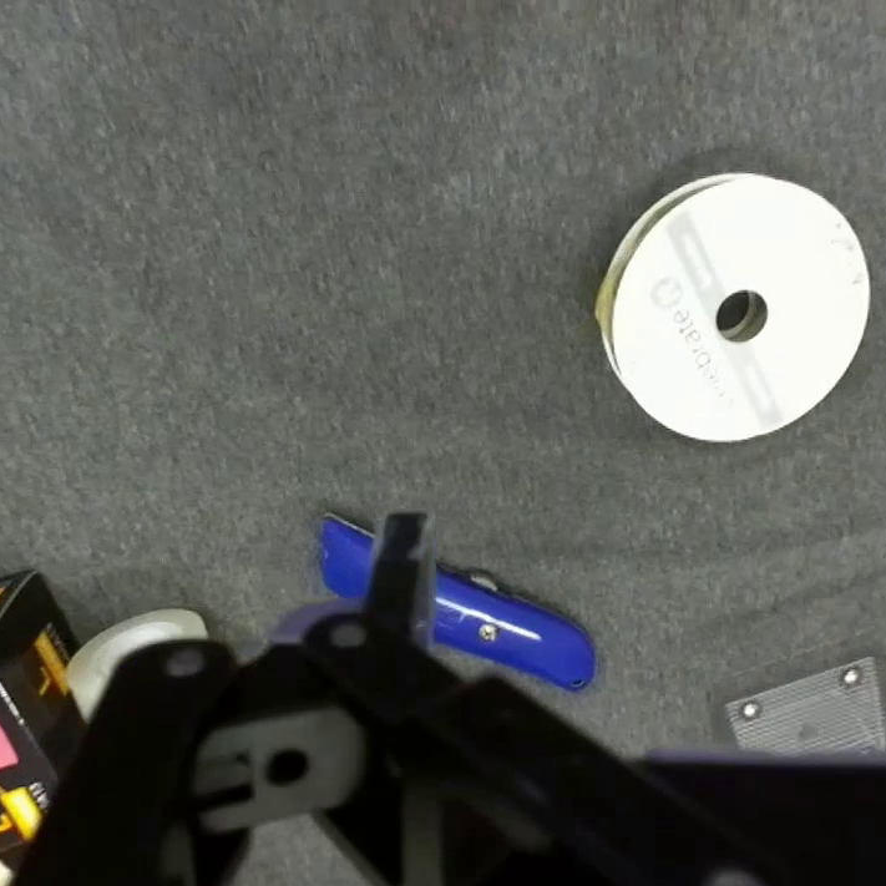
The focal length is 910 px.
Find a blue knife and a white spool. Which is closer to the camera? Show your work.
Blue knife: pixel (496, 627), depth ≈ 39.8 cm
White spool: pixel (740, 238), depth ≈ 34.0 cm
Compare the depths: 34.0 < 39.8
Closer to the camera: white spool
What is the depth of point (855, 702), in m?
0.458
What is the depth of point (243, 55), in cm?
31.7
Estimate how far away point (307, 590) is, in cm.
39.8
